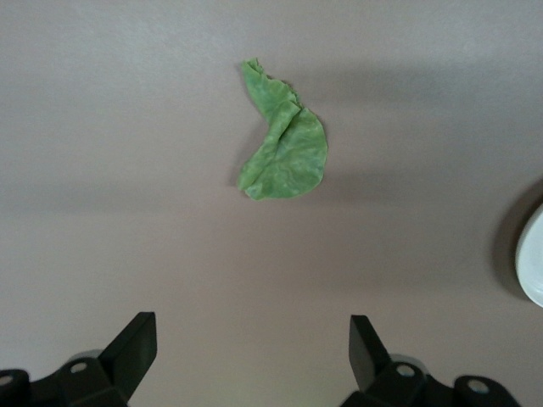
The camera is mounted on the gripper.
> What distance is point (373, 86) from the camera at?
12.8 in.
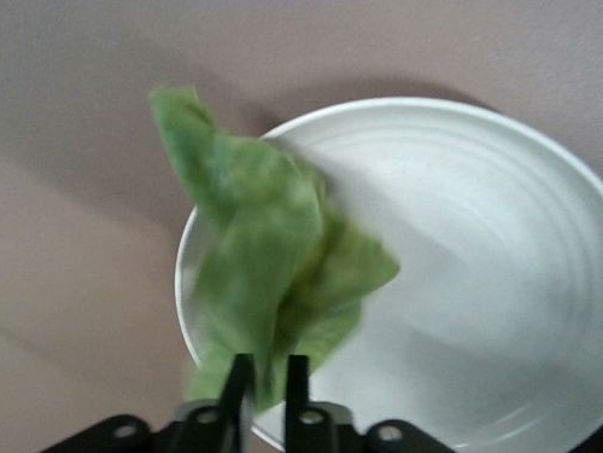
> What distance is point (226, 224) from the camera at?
6.2 in.
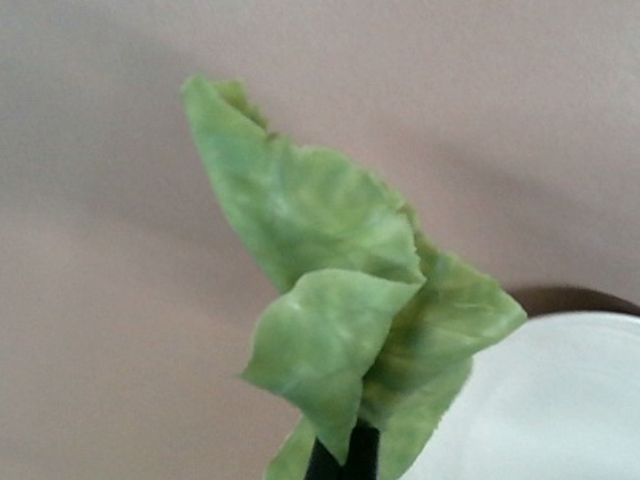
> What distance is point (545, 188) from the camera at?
11.1 in.
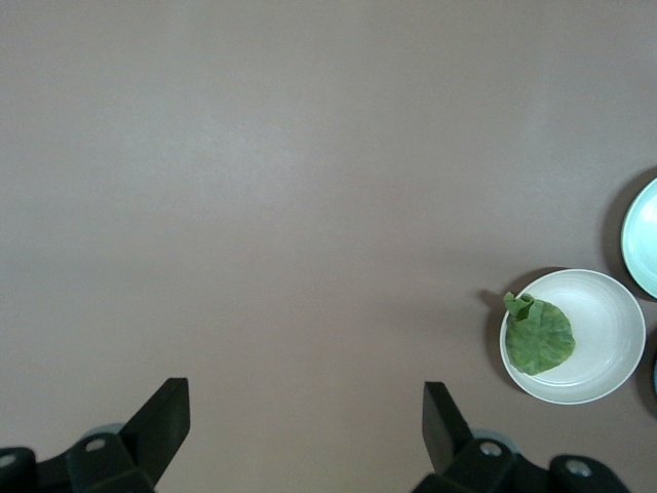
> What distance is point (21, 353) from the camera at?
25.1 in.
